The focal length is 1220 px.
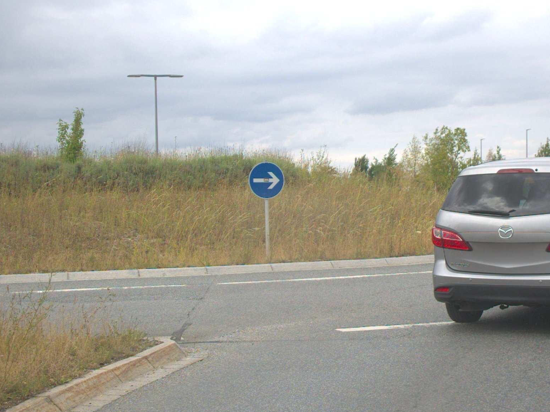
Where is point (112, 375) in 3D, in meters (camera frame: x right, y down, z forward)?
(-1.16, 1.21, 8.74)

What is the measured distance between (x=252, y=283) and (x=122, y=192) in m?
7.34

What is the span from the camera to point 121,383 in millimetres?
8712

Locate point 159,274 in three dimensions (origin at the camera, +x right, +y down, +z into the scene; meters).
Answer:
(-1.67, 0.98, 17.55)

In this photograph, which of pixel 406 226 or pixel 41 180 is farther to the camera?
pixel 41 180

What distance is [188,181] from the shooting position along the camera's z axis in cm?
2539

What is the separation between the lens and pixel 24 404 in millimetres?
7767

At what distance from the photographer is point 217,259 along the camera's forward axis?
18524 millimetres

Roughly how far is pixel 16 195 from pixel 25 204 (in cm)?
49

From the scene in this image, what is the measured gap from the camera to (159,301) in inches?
573

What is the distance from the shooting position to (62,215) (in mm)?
21944

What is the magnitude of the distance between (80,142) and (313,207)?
7133 mm

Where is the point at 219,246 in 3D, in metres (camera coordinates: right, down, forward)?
(-0.94, 0.68, 20.79)

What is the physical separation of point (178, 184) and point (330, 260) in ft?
18.4

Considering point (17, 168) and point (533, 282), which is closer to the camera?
point (533, 282)

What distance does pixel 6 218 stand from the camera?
2194 cm

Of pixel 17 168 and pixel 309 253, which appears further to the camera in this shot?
pixel 17 168

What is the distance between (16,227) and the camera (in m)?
21.5

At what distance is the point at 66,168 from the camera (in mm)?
25376

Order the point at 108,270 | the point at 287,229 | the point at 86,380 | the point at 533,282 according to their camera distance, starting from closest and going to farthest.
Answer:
the point at 86,380, the point at 533,282, the point at 108,270, the point at 287,229

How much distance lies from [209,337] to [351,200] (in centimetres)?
1478

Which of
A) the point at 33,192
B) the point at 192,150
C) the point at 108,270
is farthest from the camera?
the point at 192,150

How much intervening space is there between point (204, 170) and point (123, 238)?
5489 millimetres
